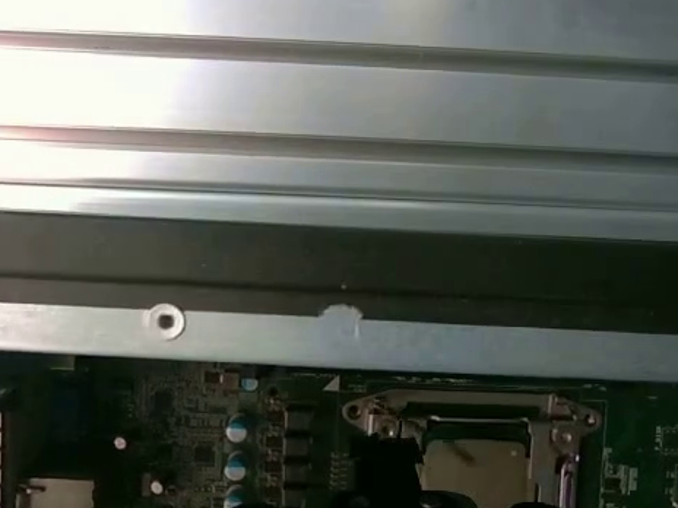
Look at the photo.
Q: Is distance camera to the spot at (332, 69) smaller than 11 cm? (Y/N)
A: N
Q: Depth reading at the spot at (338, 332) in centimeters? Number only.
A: 8
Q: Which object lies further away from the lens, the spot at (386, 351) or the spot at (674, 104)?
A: spot at (674, 104)
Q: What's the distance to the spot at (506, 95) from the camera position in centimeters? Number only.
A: 25
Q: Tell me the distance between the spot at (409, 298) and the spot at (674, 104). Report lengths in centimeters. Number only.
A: 23
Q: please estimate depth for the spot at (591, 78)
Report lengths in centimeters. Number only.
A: 25
